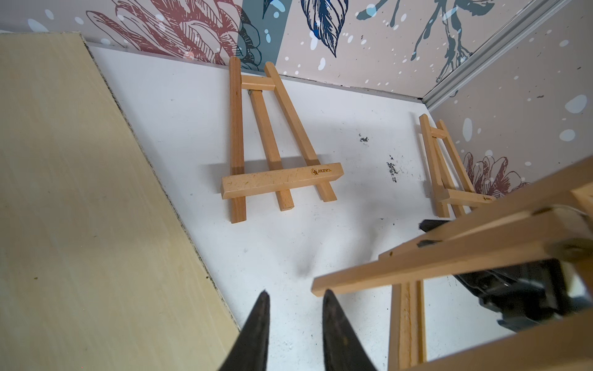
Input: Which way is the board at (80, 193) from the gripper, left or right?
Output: left
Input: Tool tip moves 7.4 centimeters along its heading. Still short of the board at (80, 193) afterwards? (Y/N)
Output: Y
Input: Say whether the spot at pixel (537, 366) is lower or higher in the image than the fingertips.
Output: lower
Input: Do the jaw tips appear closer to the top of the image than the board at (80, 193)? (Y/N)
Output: N
